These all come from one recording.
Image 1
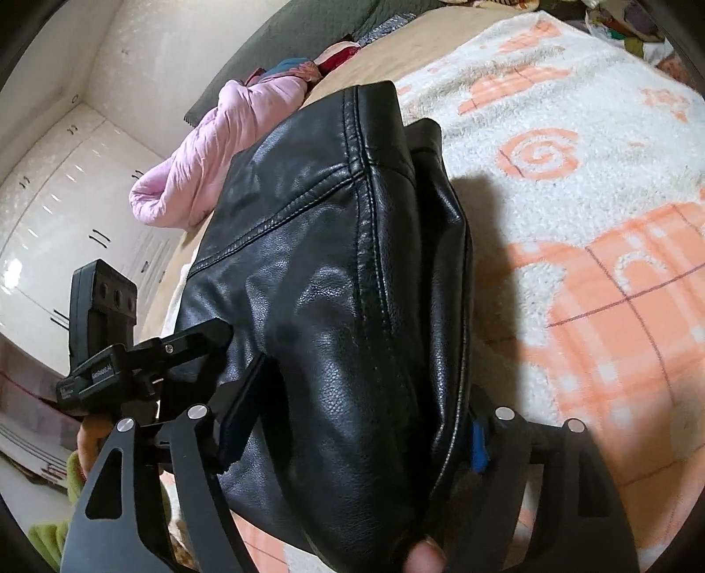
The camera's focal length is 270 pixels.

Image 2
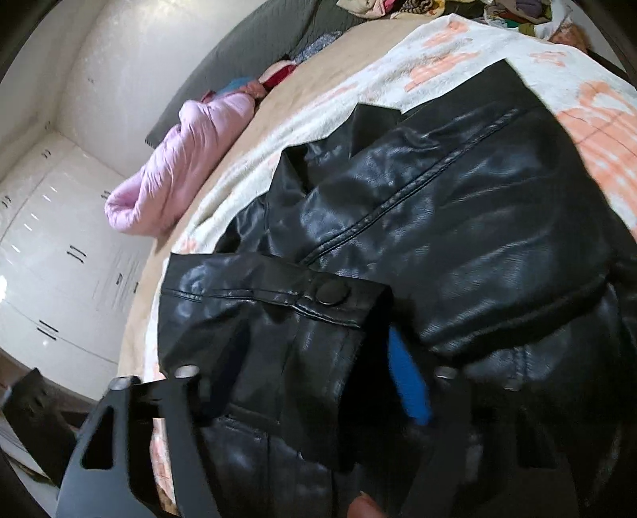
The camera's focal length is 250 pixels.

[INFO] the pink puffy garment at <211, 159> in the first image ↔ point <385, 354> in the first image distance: 1045 millimetres.
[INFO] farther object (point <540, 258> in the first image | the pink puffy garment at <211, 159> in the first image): The pink puffy garment at <211, 159> in the first image.
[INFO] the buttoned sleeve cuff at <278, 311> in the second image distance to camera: 146 millimetres.
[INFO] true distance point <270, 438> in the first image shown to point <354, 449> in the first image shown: 42 millimetres.
